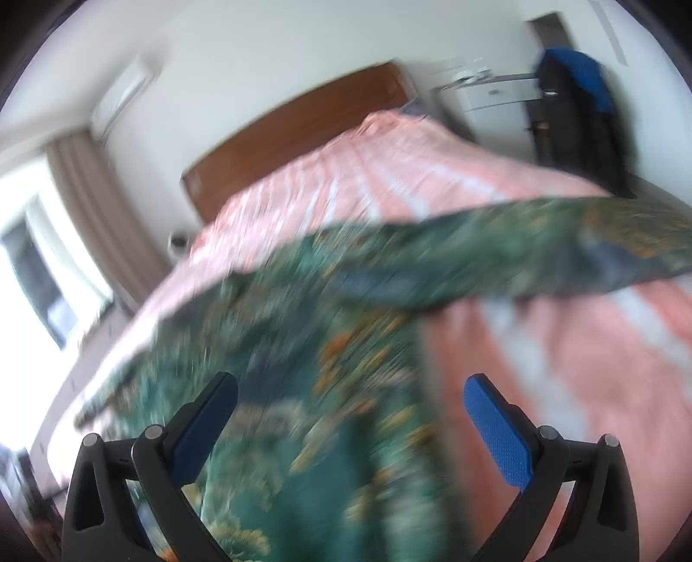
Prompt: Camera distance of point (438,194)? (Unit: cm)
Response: 37.6 cm

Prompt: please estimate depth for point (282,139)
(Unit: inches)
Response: 56.7 in

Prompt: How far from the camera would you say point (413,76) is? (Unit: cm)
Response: 123.7 cm

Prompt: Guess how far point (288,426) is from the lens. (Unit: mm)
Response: 150 mm

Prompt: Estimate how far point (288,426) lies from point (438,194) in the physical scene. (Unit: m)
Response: 0.374 m

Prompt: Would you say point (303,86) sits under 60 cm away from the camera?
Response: no

